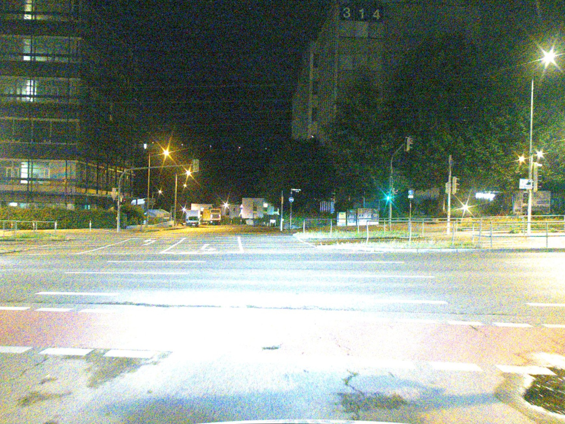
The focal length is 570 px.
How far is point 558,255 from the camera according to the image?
18.4 metres

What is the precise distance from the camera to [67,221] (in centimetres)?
5126

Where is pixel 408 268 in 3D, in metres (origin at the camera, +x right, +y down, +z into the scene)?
(3.41, 1.46, 15.43)

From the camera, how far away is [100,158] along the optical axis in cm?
6012

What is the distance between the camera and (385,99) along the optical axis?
5937 cm

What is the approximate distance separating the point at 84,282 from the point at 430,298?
718 centimetres

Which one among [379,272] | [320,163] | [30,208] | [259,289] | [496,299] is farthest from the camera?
[320,163]

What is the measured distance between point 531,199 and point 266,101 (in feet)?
110

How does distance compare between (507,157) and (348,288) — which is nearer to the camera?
(348,288)

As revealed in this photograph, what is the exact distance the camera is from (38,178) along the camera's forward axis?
63.2 meters

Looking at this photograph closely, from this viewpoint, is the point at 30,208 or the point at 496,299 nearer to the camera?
the point at 496,299

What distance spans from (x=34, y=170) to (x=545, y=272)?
5178cm

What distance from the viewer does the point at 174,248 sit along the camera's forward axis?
79.1 ft

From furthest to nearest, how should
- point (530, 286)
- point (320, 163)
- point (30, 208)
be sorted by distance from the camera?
point (320, 163) → point (30, 208) → point (530, 286)

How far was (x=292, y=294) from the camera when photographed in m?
10.8

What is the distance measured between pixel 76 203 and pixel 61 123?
755 centimetres

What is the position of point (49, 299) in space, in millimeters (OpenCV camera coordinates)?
(-4016, 1441, 9830)

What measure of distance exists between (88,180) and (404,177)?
3205 centimetres

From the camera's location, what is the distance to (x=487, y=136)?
48225 mm

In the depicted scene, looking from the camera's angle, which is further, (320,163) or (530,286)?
(320,163)

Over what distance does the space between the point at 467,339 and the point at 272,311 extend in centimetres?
306

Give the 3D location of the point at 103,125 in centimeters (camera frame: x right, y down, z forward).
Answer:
(-1999, -923, 6360)

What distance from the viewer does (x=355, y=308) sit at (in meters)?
9.50
